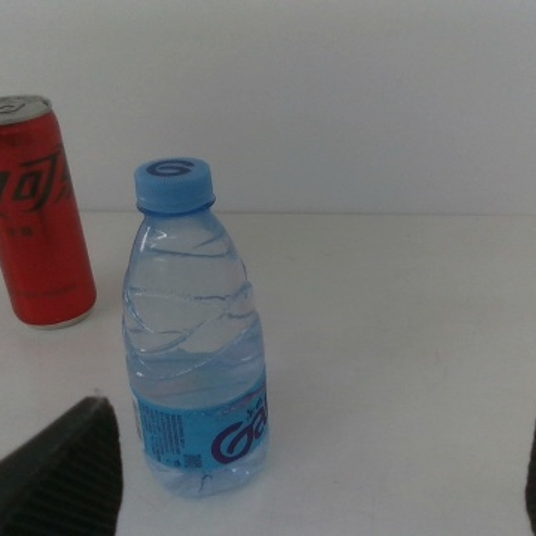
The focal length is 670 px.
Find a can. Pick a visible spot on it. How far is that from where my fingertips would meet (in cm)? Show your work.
Where the fingertips would meet: pixel (322, 453), depth: about 11.9 cm
Can: pixel (32, 212), depth: about 43.1 cm
Ahead = object depth - fingertip depth = 43.1 - 11.9 = 31.2 cm
Right of the fingertips: about -16.6 cm
Down from the fingertips: about -7.0 cm
Straight-line distance = sqrt(ahead^2 + right^2 + down^2) = sqrt(31.2^2 + (-16.6)^2 + (-7.0)^2) = 36.0 cm
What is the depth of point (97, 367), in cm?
43.4
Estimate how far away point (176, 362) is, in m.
0.29
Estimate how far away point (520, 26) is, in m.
0.56
